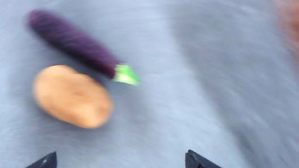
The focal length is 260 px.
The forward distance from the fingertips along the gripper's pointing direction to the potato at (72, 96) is 16.9 cm.
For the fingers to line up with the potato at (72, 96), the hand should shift 5.7 cm left.
